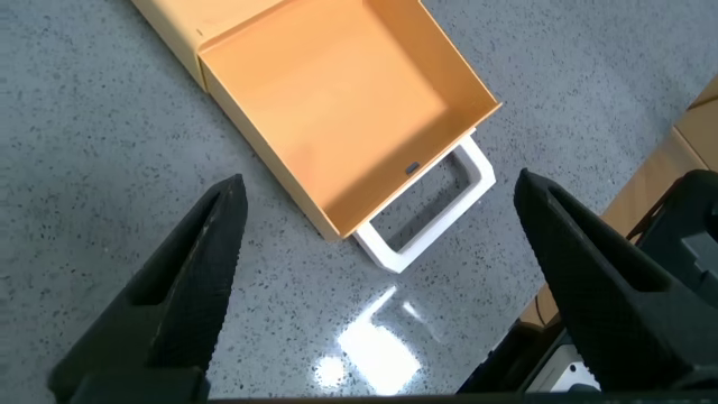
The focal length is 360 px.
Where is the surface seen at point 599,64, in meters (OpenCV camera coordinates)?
(0.316, -0.174, 0.457)

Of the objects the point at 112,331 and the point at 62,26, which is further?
the point at 62,26

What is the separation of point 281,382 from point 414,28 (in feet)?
1.110

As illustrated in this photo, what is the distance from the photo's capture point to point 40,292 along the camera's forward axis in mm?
264

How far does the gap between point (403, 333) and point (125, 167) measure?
0.278 m

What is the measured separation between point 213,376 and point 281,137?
0.206 m

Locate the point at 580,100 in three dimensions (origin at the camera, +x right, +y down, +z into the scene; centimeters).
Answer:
(27.8, -12.2, 43.7)

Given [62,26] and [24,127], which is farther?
[62,26]

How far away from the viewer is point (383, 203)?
0.928ft

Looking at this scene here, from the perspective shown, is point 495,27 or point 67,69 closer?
point 67,69

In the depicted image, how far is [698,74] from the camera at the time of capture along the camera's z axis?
0.503m

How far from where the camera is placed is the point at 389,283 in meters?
0.334

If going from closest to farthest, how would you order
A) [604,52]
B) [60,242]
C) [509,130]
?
[60,242], [509,130], [604,52]

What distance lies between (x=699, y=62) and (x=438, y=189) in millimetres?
466

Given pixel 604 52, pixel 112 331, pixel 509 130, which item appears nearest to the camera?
pixel 112 331

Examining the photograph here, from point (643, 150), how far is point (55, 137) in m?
0.623

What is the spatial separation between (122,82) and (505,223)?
0.384 meters

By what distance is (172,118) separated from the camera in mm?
311

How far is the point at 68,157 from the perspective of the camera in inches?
11.24

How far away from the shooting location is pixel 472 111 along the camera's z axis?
35.3 centimetres

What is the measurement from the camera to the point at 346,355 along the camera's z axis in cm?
31.2

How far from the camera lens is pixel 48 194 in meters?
0.277

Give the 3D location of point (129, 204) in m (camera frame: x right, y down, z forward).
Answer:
(-0.179, 0.003, 0.290)
